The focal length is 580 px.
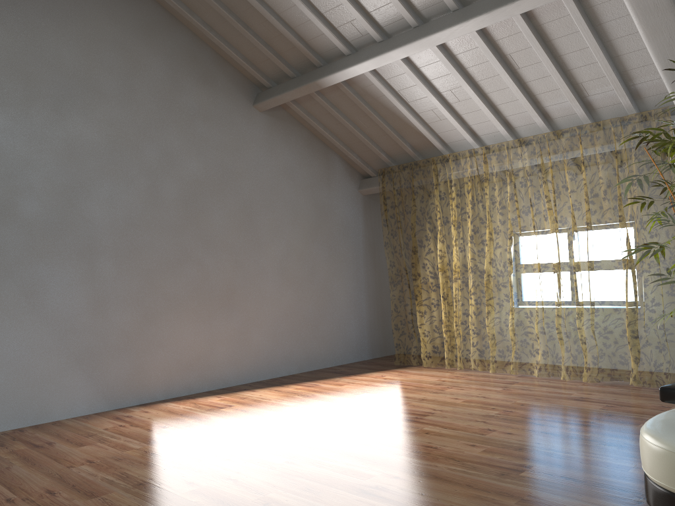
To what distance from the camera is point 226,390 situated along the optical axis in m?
6.28

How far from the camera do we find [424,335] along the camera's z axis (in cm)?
2553

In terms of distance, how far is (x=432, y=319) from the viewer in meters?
17.1

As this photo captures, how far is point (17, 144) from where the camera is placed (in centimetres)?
510

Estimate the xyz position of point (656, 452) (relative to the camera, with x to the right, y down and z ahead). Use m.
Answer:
(1.39, 0.87, 2.55)

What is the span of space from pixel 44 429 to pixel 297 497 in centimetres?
288

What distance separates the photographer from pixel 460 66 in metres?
5.78

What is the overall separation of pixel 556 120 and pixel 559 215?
27.7 feet

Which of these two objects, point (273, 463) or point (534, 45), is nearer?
point (273, 463)

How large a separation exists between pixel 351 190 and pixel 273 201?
143cm

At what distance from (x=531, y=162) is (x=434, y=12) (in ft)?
32.5

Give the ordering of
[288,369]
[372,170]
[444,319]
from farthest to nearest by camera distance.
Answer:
[444,319] > [372,170] > [288,369]

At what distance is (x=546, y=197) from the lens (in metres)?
20.5

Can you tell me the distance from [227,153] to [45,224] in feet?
7.12

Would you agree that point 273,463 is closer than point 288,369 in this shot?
Yes

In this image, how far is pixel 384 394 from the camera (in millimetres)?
5642

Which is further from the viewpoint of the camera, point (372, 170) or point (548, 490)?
point (372, 170)

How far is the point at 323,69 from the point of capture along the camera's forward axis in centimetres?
618

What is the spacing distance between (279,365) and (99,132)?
327 centimetres

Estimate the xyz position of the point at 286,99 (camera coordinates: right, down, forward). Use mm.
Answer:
(-582, -1745, 6656)

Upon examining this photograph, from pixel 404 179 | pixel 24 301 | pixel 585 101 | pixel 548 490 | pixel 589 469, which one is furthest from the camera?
pixel 404 179

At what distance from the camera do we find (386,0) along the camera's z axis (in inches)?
208

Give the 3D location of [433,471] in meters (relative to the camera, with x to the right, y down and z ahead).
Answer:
(0.56, 1.27, 3.38)
